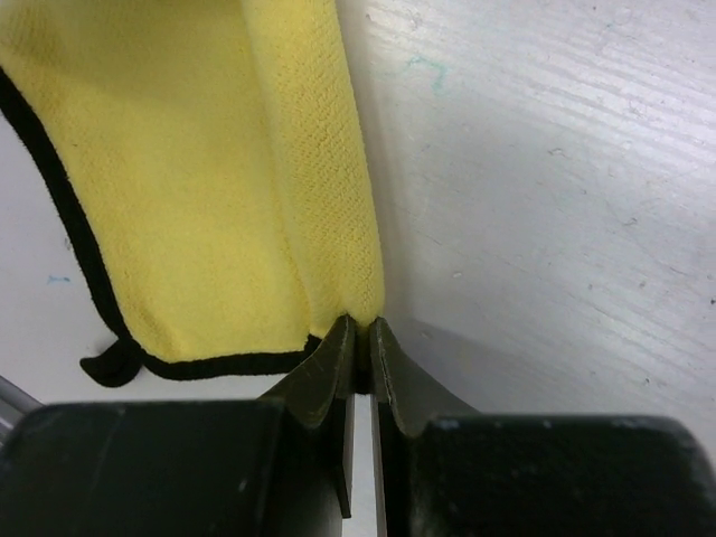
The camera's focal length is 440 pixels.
Report the depth difference of the surface at [5, 307] with respect to the surface at [603, 299]. Tell me briefly.
About 98 mm.
What depth does the camera see the surface at [369, 257] at? Tell me briefly.
Roughly 143 mm from the viewpoint.
Depth reading at the surface at [600, 351]? Answer in a sentence.
The surface at [600, 351] sits about 139 mm away.
The surface at [21, 461] to the surface at [567, 351], how far? Tell me briefly.
approx 143 mm
what is distance of the surface at [567, 351] to the camera
Answer in a sentence.
It's about 142 mm away.
